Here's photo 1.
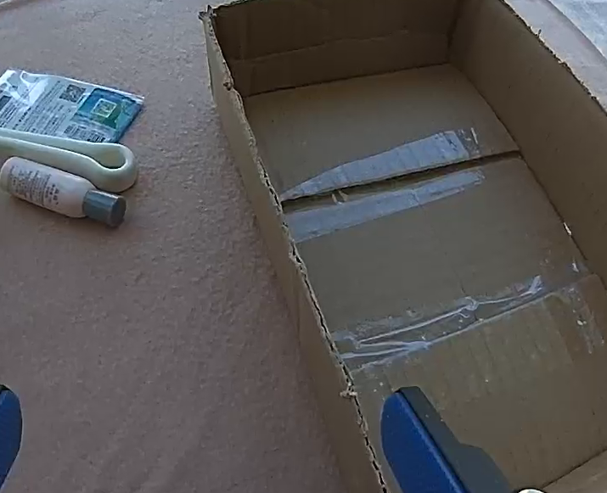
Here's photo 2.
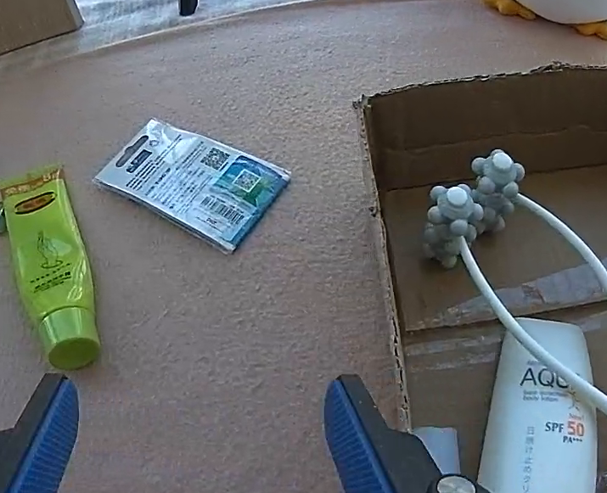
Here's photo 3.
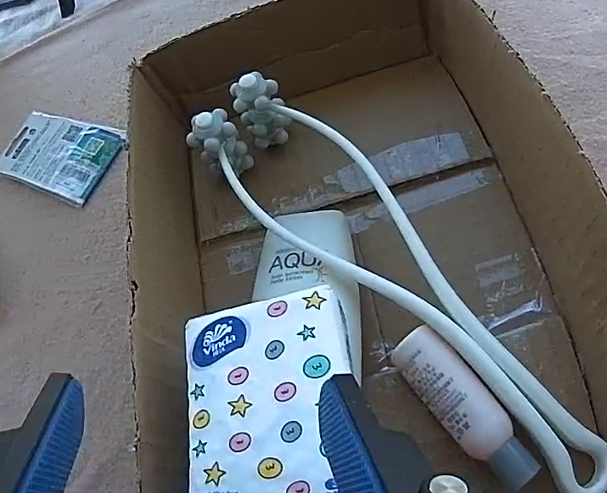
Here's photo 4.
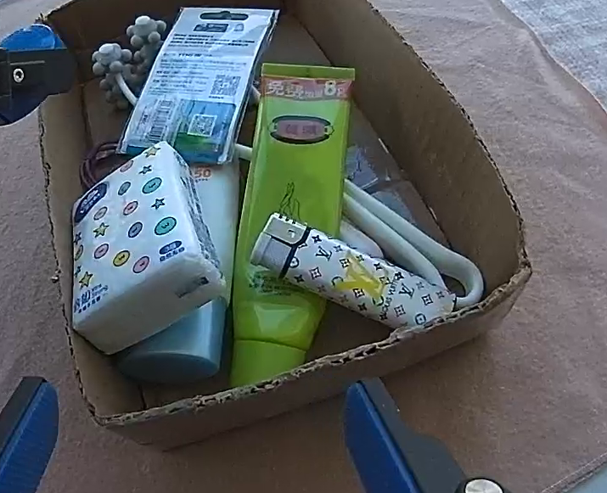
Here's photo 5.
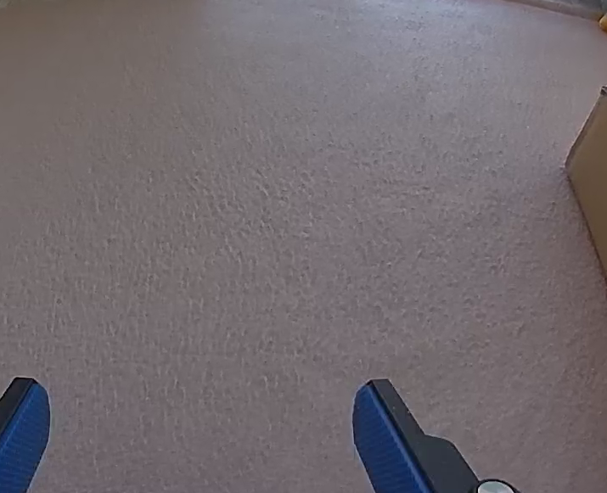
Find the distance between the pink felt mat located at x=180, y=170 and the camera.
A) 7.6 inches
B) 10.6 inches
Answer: B
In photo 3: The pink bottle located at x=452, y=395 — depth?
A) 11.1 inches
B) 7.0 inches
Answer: B
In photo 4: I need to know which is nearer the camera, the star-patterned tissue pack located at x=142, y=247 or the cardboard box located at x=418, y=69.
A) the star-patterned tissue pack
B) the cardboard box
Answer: A
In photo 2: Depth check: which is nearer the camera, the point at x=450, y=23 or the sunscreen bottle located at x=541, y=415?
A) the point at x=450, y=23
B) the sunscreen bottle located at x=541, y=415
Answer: B
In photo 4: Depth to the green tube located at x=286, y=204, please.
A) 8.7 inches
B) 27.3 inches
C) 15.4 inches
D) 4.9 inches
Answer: A
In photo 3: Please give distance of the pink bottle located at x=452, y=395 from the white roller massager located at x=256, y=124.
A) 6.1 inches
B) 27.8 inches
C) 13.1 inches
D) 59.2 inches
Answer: A
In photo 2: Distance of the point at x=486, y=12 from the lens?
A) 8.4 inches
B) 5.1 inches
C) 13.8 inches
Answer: C
